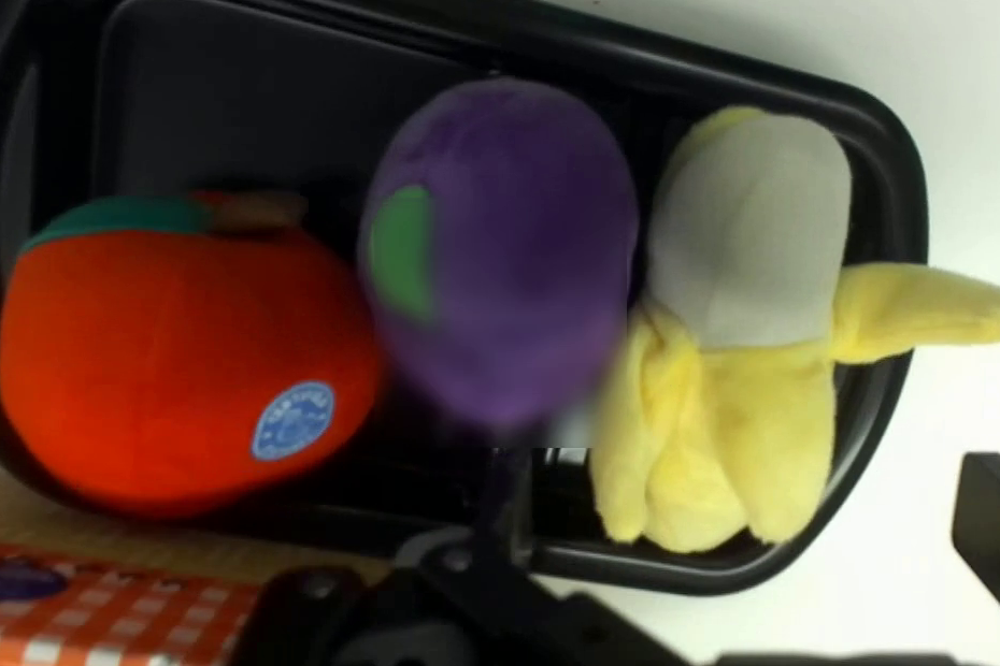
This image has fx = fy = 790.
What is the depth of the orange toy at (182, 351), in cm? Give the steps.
Real size ~ 7.1 cm
Edge pixels: (120, 197), (239, 493)
Size in pixels = sqrt((239 - 120)**2 + (493 - 197)**2) = 319 px
Depth = focal length * real size / size in pixels = 790 * 7.1 / 319 = 17.6 cm
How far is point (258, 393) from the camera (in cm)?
16.8
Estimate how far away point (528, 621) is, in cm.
9.5
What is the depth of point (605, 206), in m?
0.172
